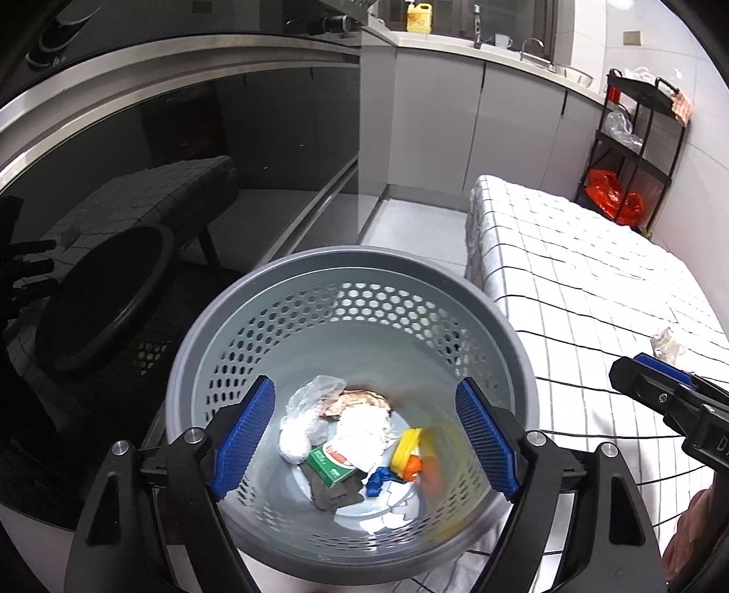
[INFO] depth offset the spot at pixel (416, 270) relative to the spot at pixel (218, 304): 2 inches
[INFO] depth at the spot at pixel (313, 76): 14 inches
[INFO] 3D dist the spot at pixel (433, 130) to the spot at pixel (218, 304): 45 inches
